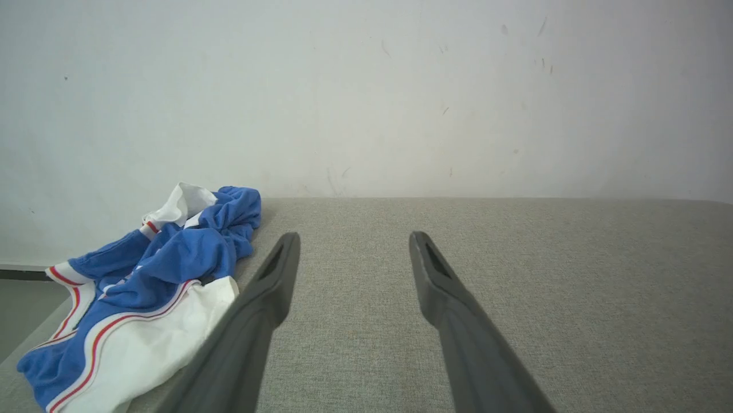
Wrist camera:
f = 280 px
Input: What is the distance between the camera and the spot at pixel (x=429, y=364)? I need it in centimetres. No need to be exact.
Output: 23cm
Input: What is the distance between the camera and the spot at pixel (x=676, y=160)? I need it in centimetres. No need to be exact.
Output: 56cm
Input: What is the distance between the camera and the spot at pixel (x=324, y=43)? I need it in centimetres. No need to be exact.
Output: 50cm
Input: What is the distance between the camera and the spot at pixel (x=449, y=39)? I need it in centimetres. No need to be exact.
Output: 49cm
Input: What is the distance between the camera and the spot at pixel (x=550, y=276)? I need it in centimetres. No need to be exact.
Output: 30cm
